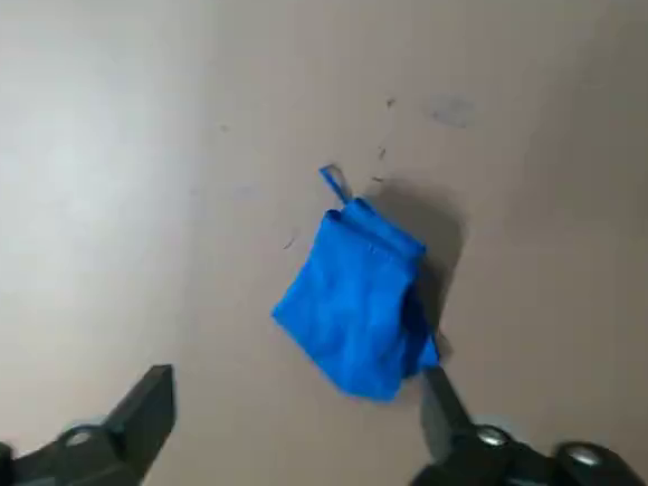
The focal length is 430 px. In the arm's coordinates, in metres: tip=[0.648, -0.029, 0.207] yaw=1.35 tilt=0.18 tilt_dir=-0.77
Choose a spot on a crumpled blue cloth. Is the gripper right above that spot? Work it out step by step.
Crumpled blue cloth: pixel (359, 301)
Spot straight below the gripper: (335, 231)
Offset right in the image: about 0.018 m
Offset up in the image: about -0.056 m
Image right, in the arm's axes = (cos(yaw), sin(yaw)) = (cos(1.35), sin(1.35)) = (0.219, 0.976)
Image up, in the arm's axes = (-sin(yaw), cos(yaw)) = (-0.976, 0.219)
Move = offset right * image right + offset up * image up = 0.018 * (0.219, 0.976) + (-0.056) * (-0.976, 0.219) = (0.059, 0.005) m
New position = tip + move = (0.648, -0.029) + (0.059, 0.005) = (0.707, -0.024) m
Length of the move = sqrt(0.059^2 + 0.005^2) = 0.059 m
Lined up (within 0.02 m)? 0.059 >= 0.02, so no
